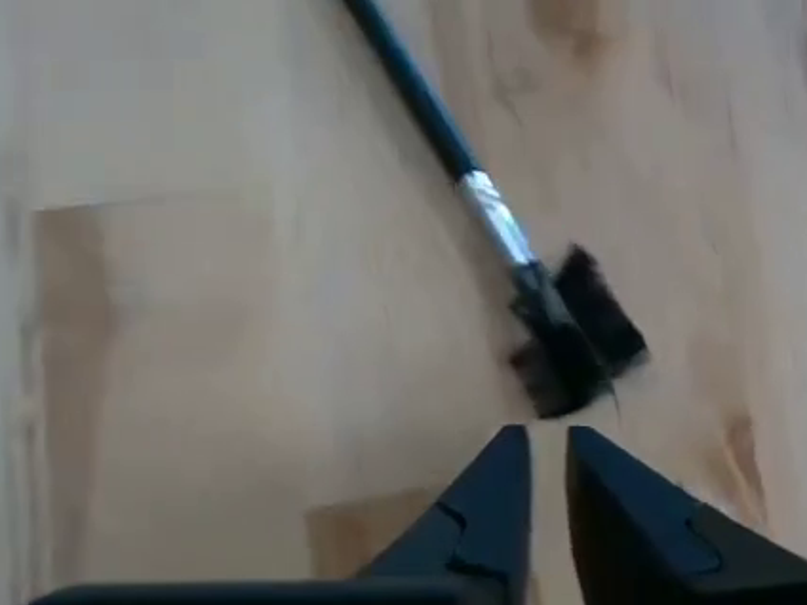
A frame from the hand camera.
- With the camera turned upside down around its lens axis, which side of the dark handle @ (429, 111) would the dark-handled brush @ (589, 345) be on, right or left?
= left
- Suppose the dark-handled brush @ (589, 345) is moved to where the dark handle @ (429, 111) now sits. Which way does it go in the image, right or left?
= left
